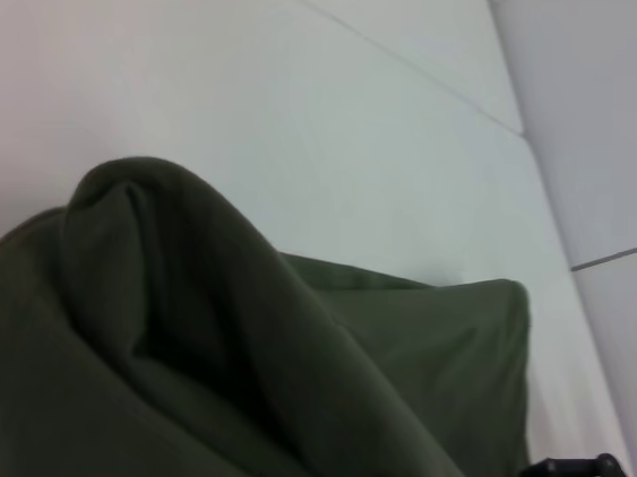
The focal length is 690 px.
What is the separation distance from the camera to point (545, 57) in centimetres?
88.7

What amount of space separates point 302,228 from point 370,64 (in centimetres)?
21.1

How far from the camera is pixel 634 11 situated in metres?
0.825

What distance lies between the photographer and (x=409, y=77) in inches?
24.18

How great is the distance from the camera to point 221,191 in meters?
0.347

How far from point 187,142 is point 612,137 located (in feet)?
2.140

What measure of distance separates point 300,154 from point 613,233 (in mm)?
548

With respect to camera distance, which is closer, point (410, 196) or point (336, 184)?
point (336, 184)

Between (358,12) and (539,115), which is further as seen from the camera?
(539,115)

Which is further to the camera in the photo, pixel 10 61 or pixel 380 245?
pixel 380 245

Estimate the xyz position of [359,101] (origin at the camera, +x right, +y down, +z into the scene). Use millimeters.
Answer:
(30, -103, 514)

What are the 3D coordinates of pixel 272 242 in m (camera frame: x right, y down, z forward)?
(-0.025, 0.002, 0.367)

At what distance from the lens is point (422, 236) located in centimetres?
52.7

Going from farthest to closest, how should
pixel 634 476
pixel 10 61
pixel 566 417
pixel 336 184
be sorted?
pixel 634 476 > pixel 566 417 > pixel 336 184 > pixel 10 61

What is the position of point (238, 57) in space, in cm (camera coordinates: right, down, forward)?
(-4.6, -10.5, 40.0)

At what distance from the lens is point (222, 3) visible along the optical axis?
1.328ft

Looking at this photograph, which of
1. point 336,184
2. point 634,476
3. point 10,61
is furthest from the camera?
point 634,476

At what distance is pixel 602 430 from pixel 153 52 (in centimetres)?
62.8

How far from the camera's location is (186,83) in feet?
1.158

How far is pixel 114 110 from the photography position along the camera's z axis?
30.6 cm

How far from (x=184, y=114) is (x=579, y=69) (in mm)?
664

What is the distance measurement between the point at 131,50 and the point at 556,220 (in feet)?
2.188

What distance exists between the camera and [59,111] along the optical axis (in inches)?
11.06
